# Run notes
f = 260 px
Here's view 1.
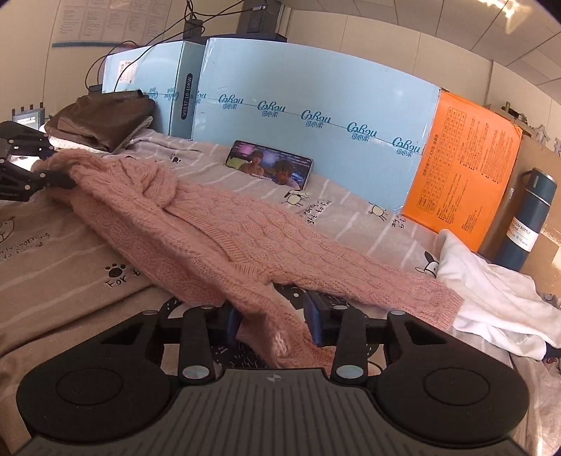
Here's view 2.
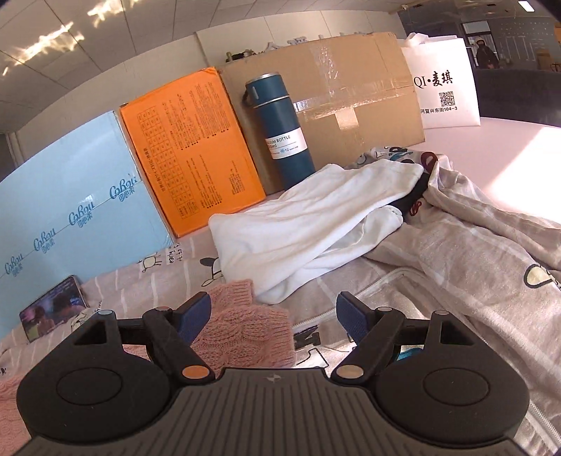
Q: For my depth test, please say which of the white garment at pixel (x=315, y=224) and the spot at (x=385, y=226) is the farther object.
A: white garment at pixel (x=315, y=224)
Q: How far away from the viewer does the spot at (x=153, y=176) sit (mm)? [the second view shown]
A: 451
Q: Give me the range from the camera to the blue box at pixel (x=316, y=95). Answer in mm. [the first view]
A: 425
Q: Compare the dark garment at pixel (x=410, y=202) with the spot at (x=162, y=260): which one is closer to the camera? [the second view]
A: dark garment at pixel (x=410, y=202)
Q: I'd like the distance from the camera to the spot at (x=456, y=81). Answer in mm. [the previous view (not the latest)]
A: 2588
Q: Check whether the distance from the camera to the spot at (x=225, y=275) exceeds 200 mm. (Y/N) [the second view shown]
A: Y
